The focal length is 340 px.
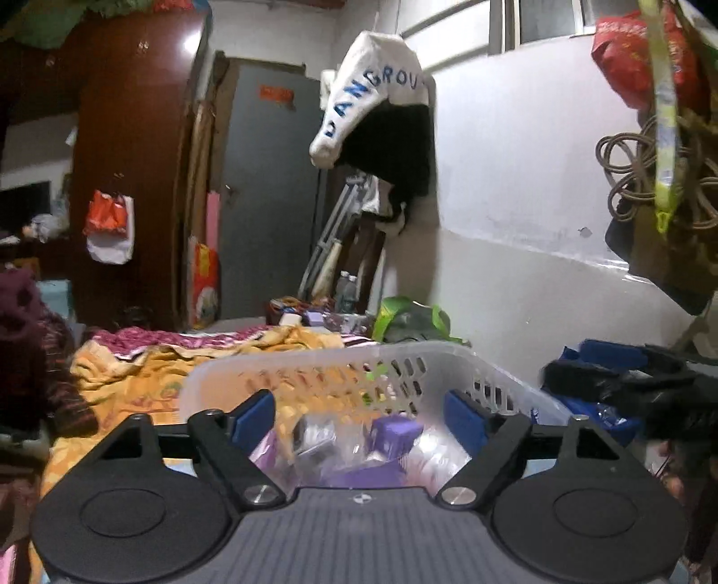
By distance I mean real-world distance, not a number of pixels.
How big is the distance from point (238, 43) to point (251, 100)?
0.682m

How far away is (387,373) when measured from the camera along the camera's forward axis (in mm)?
325

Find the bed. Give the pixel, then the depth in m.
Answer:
(135, 382), 0.772 m

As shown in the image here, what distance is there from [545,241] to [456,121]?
604mm

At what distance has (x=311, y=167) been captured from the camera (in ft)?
8.004

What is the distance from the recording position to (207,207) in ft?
7.358

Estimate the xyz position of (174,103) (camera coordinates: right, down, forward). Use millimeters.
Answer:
(-1174, -1369, 1548)

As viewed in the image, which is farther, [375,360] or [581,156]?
[581,156]

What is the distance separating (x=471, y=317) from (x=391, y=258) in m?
0.565

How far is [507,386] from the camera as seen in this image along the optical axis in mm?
298

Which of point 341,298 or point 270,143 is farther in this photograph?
point 270,143

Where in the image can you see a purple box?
(393, 434)

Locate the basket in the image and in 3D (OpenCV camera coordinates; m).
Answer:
[314, 364], at (-0.039, 0.040, 0.289)

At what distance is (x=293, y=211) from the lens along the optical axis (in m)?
2.498

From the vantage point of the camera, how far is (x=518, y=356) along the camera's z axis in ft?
2.874

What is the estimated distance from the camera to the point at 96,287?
1714mm

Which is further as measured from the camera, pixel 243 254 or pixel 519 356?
pixel 243 254

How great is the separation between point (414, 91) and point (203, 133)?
1.717 m

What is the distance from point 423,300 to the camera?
130.9cm

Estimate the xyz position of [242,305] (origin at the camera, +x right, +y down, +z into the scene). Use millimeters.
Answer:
(-916, -105, 2515)
